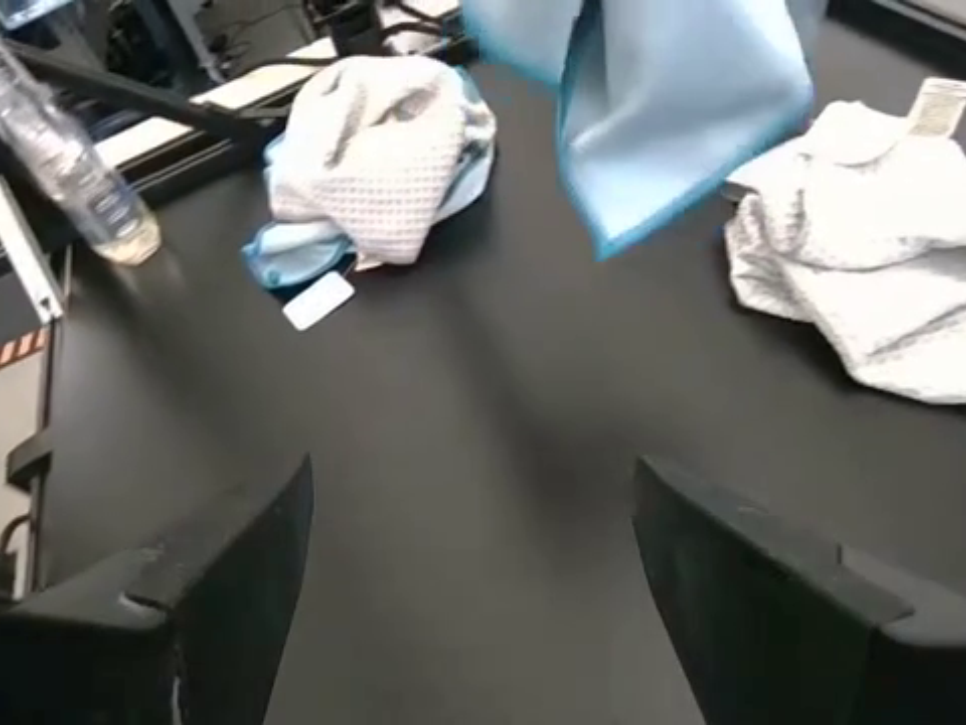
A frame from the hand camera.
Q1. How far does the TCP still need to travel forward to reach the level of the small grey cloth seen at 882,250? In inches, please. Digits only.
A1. 9.6

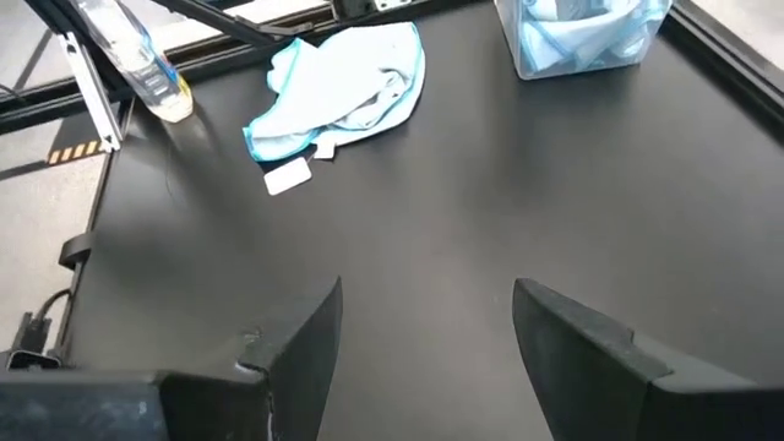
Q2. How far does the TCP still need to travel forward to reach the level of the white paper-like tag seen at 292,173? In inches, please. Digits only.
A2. 13.7

